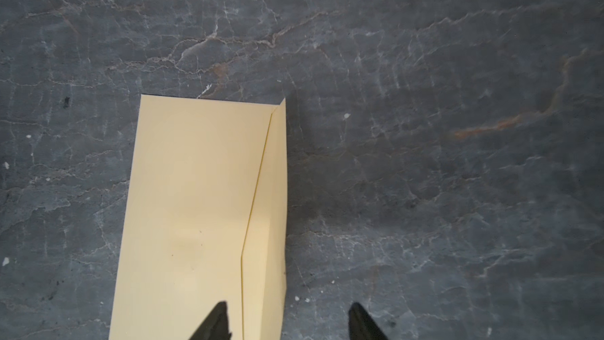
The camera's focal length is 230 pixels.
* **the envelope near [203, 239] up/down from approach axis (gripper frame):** Down 0.9 inches.
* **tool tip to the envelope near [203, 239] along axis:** 2.8 inches.
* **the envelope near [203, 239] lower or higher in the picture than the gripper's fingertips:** Higher.
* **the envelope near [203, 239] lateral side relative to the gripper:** Left.
